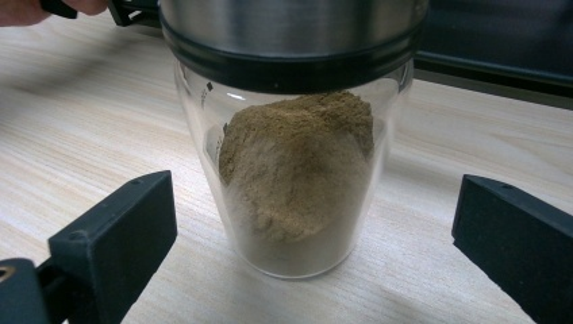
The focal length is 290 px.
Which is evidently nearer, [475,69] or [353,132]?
[353,132]

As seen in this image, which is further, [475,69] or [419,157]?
[475,69]

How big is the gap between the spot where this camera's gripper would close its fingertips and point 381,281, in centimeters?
5.3

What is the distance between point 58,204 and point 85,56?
0.165m

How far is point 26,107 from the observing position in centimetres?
20.7

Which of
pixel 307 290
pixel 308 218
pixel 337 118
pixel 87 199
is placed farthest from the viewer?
pixel 87 199

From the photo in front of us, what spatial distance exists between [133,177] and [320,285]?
0.115 metres

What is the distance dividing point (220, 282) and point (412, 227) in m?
0.090

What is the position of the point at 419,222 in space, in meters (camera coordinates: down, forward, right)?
(0.029, 0.139, 0.063)

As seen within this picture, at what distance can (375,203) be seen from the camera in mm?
146

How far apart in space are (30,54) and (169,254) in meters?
0.257

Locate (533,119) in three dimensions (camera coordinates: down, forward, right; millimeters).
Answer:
(-27, 186, 157)

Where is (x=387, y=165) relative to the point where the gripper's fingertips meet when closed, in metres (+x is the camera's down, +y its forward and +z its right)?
(-0.005, 0.050, 0.047)

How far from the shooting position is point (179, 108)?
0.202m

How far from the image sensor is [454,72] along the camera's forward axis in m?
0.218

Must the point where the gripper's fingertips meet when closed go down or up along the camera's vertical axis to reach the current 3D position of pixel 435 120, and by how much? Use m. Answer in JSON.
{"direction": "up", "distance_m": 0.033}

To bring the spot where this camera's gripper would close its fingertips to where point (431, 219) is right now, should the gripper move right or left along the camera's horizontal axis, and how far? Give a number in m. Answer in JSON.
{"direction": "right", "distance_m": 0.061}

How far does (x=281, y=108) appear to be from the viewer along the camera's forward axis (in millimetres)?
65

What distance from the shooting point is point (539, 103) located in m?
0.197

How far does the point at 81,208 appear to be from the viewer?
0.487ft

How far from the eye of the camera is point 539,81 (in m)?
0.184

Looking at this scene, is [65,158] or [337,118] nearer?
[337,118]

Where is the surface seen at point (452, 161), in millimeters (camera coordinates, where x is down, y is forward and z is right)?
(0, 164, 93)

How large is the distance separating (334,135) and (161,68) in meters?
0.215

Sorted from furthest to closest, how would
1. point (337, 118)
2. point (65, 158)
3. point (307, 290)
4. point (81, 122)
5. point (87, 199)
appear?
point (81, 122)
point (65, 158)
point (87, 199)
point (307, 290)
point (337, 118)

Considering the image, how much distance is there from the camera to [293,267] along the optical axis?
0.112 metres

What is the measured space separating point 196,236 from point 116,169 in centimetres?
6.9
